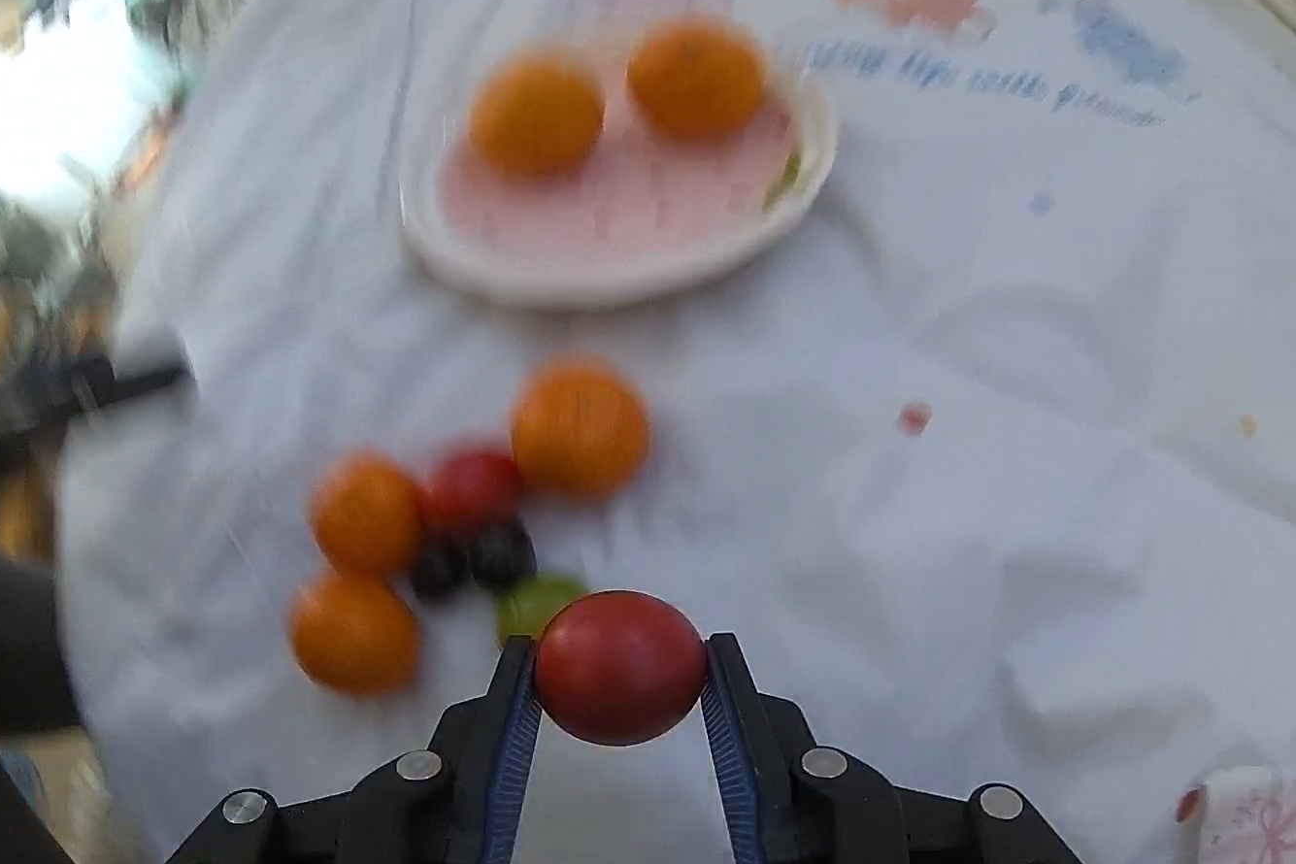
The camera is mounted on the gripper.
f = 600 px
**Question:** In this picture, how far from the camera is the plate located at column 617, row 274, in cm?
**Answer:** 20 cm

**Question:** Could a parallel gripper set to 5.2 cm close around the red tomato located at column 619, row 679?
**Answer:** yes

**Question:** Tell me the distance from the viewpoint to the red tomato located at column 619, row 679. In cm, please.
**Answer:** 10 cm

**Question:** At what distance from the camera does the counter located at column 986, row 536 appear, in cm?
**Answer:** 16 cm

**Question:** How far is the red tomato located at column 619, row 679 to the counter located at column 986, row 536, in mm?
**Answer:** 126 mm

